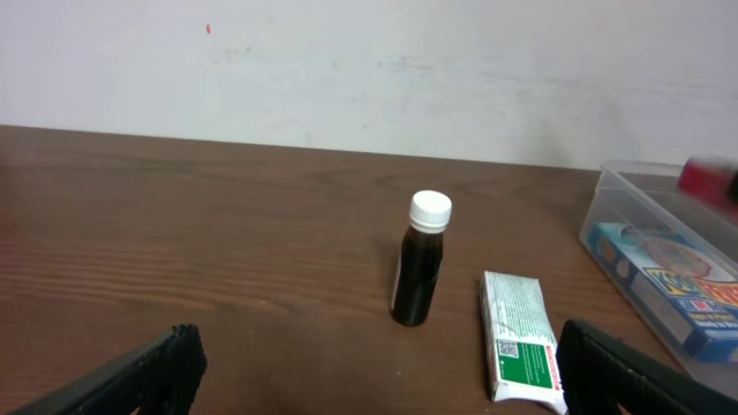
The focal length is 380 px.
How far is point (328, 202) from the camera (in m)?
0.473
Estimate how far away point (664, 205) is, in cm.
41.8
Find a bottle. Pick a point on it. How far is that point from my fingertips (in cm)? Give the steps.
Where the fingertips would meet: at (368, 340), depth ≈ 9.5 cm
Bottle: at (421, 253), depth ≈ 28.1 cm
Ahead = object depth - fingertip depth = 28.1 - 9.5 = 18.6 cm
Right of the fingertips ≈ 3.8 cm
Down from the fingertips ≈ 0.0 cm
Total distance = √(ahead² + right² + down²) = √(18.6² + 3.8² + 0.0²) = 19.0 cm
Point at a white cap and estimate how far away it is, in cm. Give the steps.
Pixel: (431, 202)
Opposite edges: (426, 232), (434, 192)
Span in pixels = √((434 - 426)² + (232 - 192)²) = 41 px
True span ≈ 3.1 cm
Distance = focal length × true span / span in pixels = 380 × 3.1 / 41 = 28.7 cm
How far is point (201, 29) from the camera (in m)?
0.513
